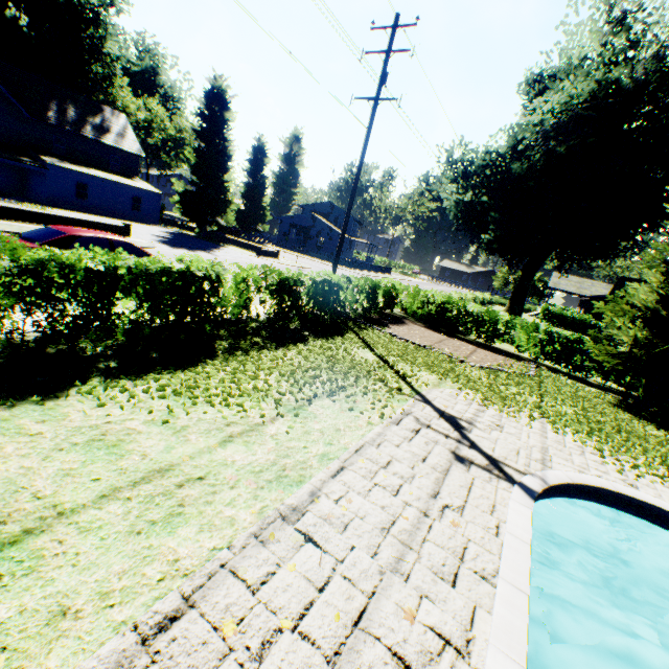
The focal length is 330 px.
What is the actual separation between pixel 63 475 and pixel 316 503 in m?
2.79

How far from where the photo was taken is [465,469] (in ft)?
18.5

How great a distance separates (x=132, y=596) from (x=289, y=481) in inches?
77.4

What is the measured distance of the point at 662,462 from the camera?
7.89 metres

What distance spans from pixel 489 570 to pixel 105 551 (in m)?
3.94

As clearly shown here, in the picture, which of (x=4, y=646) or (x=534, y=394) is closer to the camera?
(x=4, y=646)

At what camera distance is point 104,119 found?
36.9m

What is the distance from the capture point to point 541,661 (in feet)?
19.3

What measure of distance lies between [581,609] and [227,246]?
35.2m

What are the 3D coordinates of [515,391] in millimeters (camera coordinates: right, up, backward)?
(5735, -1802, -10578)

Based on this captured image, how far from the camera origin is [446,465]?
221 inches

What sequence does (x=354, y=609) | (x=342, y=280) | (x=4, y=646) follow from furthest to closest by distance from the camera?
(x=342, y=280) → (x=354, y=609) → (x=4, y=646)

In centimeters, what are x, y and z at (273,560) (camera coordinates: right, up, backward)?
(-59, -220, -325)

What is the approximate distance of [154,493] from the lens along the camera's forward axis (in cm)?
365

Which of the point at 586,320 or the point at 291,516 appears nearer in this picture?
the point at 291,516

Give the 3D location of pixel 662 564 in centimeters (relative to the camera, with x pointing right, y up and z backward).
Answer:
(599, -421, -611)

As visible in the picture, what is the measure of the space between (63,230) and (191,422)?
7463 mm

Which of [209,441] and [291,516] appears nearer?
[291,516]

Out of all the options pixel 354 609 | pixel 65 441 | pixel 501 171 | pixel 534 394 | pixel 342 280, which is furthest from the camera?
pixel 501 171

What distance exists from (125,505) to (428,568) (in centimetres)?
324

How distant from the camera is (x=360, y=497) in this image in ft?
14.4

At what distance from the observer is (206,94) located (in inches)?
1297

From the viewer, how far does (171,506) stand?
11.7ft
